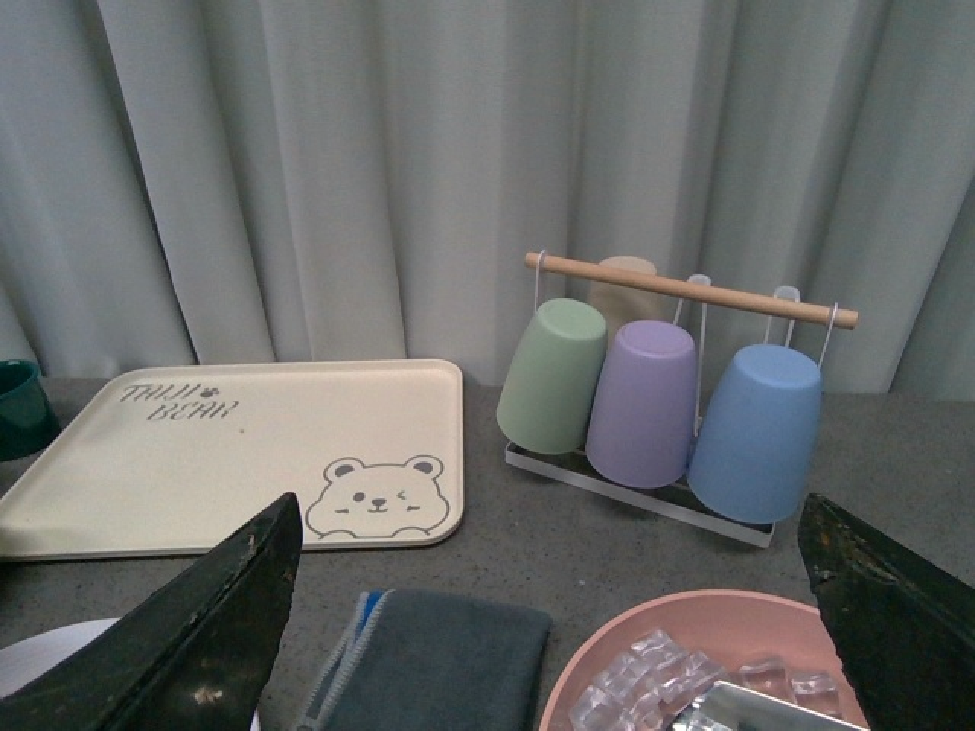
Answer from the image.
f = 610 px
**Question:** Along the approach vector, what's the offset from the TCP to the plate @ <44, 654>?
**Answer:** 14.5 cm

**Question:** Which vertical way does the arm shift, in its camera's picture, to aim straight at the plate @ <44, 654>?
**Answer:** down

**Question:** Where's the plate @ <44, 654> relative to the claw, left or right?
**Answer:** left

